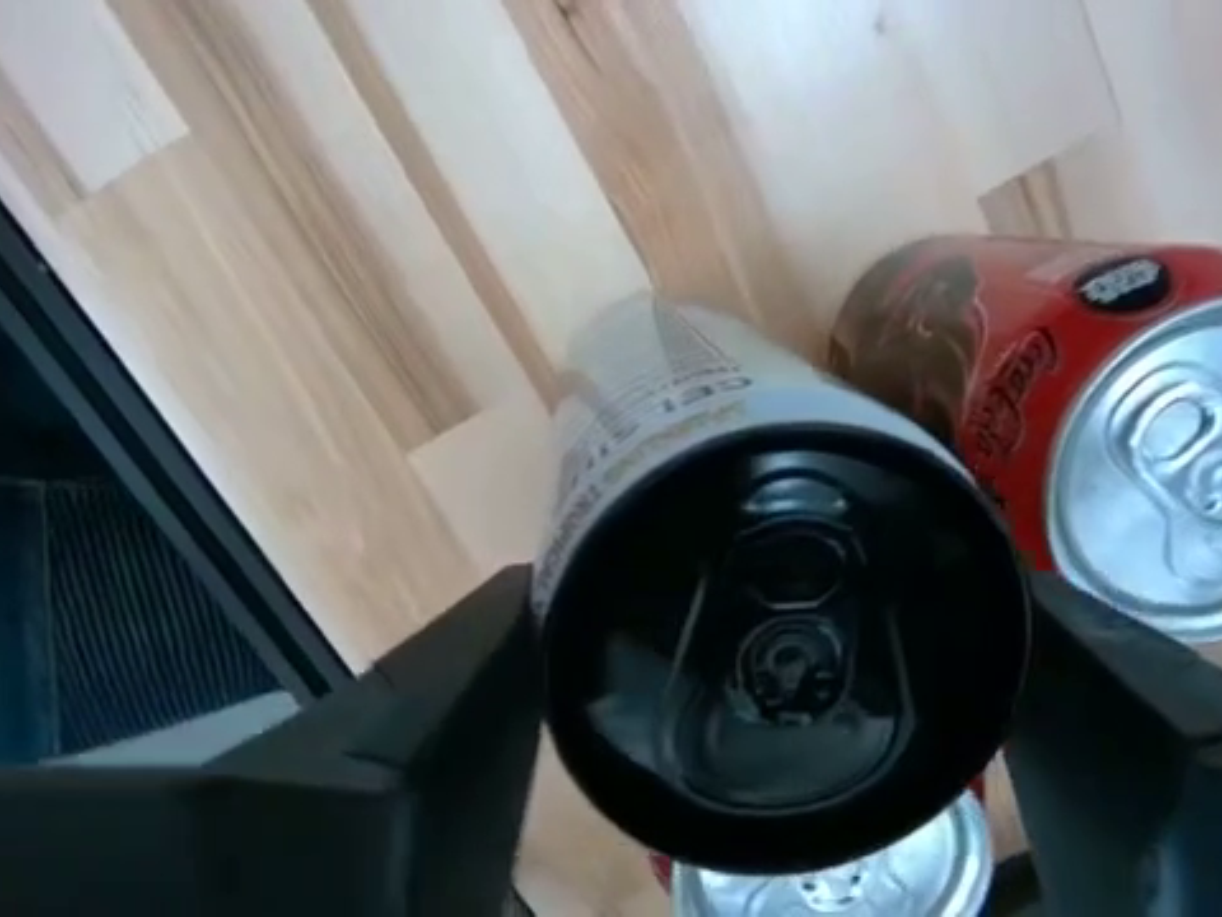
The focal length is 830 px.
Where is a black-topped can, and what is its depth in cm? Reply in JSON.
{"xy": [782, 594], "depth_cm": 8.8}
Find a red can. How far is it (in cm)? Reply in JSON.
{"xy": [1154, 398], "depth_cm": 11.9}
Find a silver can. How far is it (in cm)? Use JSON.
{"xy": [922, 877], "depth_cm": 14.4}
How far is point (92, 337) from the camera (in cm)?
23.1
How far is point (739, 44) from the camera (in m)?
0.215
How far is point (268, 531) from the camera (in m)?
0.251
